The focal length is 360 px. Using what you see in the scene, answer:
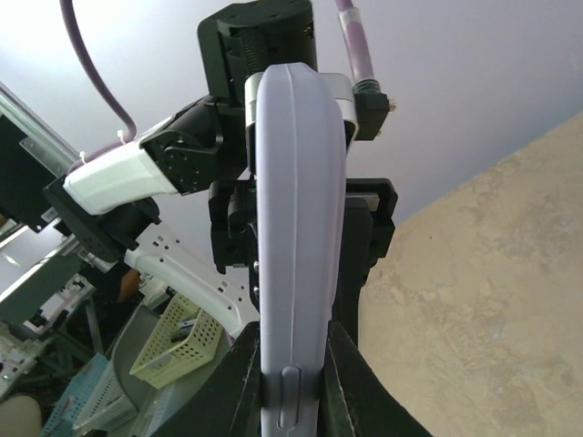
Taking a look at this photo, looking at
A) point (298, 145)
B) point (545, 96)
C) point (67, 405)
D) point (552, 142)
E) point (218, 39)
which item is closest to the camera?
point (298, 145)

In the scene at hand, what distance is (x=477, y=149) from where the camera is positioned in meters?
0.679

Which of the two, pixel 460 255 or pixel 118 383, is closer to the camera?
pixel 460 255

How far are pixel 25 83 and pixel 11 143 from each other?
0.170 metres

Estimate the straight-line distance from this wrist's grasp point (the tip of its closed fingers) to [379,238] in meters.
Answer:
0.127

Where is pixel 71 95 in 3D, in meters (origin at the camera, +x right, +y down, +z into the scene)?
(-0.434, -0.239, 0.696)

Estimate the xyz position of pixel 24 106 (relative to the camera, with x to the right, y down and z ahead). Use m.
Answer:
(-0.541, -0.224, 0.713)

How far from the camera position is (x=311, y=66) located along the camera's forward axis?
0.209m

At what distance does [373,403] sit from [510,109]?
0.734 m

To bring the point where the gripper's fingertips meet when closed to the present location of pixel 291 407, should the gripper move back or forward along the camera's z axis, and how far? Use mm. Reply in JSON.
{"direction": "back", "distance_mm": 23}

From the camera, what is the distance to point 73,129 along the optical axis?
0.733 m

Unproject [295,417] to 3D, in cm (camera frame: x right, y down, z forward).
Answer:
(0.1, 4.2, 7.4)

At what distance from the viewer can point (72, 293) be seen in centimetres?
341.8

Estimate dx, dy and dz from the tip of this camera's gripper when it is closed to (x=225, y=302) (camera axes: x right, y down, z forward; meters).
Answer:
(-0.089, 0.081, 0.379)

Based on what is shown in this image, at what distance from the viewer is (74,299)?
3.325 m

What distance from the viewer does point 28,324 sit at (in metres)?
2.873

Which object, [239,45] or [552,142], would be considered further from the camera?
[552,142]

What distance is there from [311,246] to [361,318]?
22.30 inches

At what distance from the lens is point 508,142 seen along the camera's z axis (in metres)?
0.666

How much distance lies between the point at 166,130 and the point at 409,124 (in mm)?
516

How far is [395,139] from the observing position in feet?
2.243

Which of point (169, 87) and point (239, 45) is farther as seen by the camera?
point (169, 87)

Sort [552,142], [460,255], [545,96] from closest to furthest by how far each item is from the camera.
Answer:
1. [460,255]
2. [552,142]
3. [545,96]

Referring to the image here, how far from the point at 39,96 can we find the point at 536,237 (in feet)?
2.957

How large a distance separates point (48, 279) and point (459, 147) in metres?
0.963

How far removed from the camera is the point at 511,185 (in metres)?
0.573

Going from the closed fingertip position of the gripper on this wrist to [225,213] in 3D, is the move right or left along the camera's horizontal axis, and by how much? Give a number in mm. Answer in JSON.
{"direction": "left", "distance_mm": 36}
